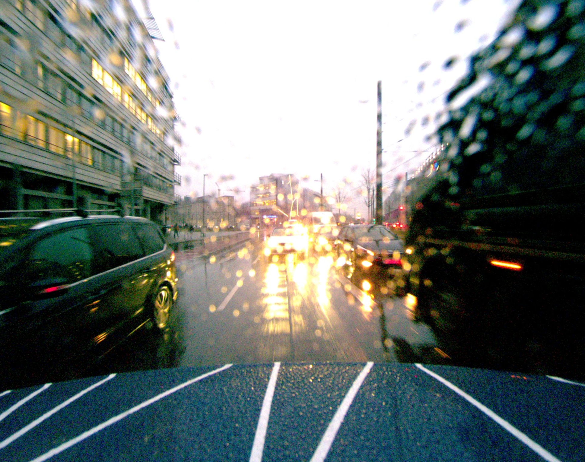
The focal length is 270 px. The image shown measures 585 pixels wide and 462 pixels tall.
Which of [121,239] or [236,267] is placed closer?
[121,239]

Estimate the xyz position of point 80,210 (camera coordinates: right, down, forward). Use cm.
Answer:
(-1566, -152, 1930)

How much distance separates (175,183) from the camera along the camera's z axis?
43808 millimetres

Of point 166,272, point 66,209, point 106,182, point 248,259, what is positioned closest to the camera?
point 166,272

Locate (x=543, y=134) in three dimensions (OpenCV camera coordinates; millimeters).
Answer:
(1906, -740, 2196)

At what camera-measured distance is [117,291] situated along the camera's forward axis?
3019mm

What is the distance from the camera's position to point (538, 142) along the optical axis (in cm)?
226

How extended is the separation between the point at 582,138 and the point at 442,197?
1.11 meters

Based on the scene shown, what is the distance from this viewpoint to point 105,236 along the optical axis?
3209 mm

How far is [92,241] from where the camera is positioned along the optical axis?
9.59 feet

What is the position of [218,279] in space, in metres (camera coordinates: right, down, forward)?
(-2.33, 1.50, 8.39)

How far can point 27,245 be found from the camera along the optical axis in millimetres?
2261

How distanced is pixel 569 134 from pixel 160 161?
37.5 m

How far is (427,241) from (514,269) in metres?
1.25

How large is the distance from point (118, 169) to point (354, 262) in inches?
910

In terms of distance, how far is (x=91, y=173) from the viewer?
61.4 feet

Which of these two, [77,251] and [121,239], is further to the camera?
[121,239]

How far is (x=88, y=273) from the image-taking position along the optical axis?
2.67 metres

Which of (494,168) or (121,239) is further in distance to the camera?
(121,239)

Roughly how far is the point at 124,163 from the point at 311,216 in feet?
57.5

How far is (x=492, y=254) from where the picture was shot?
2385mm

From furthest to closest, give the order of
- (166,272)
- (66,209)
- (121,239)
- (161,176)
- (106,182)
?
1. (161,176)
2. (106,182)
3. (66,209)
4. (166,272)
5. (121,239)

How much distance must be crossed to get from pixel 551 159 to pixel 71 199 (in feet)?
77.8
